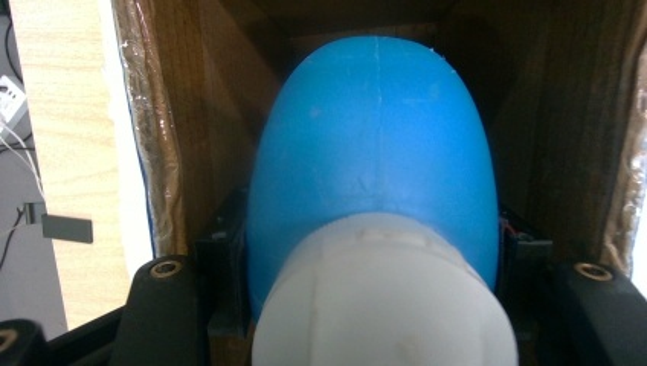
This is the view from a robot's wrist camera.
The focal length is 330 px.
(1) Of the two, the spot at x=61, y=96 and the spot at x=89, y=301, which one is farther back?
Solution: The spot at x=89, y=301 is the more distant one.
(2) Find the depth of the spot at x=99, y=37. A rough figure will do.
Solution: 24 cm, roughly.
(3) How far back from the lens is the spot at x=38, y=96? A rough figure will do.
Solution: The spot at x=38, y=96 sits about 26 cm away.
